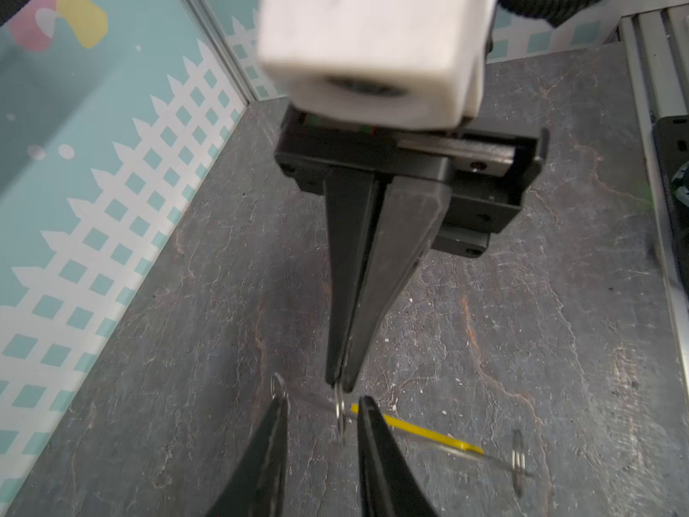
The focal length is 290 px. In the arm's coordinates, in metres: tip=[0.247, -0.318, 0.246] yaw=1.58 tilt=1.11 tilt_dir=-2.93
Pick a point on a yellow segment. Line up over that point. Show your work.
Yellow segment: pixel (399, 424)
Spot straight below the gripper: (411, 447)
Gap right in the image ≈ -0.008 m
Gap up in the image ≈ 0.017 m
Image right, in the arm's axes = (cos(yaw), sin(yaw)) = (cos(1.58), sin(1.58)) = (-0.009, 1.000)
Image up, in the arm's axes = (-sin(yaw), cos(yaw)) = (-1.000, -0.009)
Move = gap right × image right + gap up × image up = -0.008 × (-0.009, 1.000) + 0.017 × (-1.000, -0.009) = (-0.017, -0.008) m
Goal = tip + move = (0.247, -0.318) + (-0.017, -0.008) = (0.230, -0.326) m
Length of the move = √((-0.017)² + (-0.008)²) = 0.019 m
Lined up already (within 0.02 m)? 0.019 < 0.02, so yes
